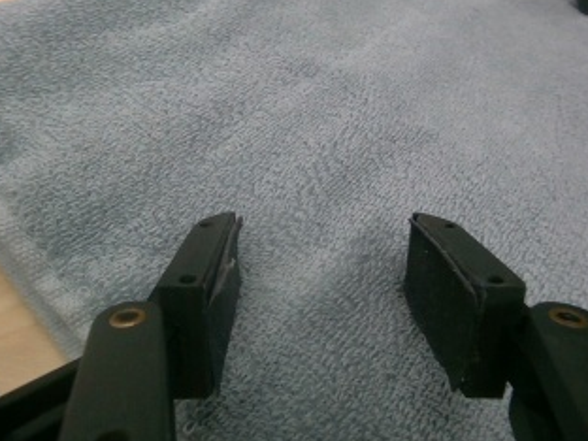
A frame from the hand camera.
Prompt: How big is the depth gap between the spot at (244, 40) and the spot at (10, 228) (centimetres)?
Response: 8.0 cm.

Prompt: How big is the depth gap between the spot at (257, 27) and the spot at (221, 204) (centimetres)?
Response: 5.7 cm.

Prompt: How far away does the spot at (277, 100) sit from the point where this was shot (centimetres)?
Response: 16.2 cm.

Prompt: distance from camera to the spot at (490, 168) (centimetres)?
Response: 16.6 cm.

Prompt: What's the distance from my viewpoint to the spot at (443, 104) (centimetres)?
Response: 18.0 cm.

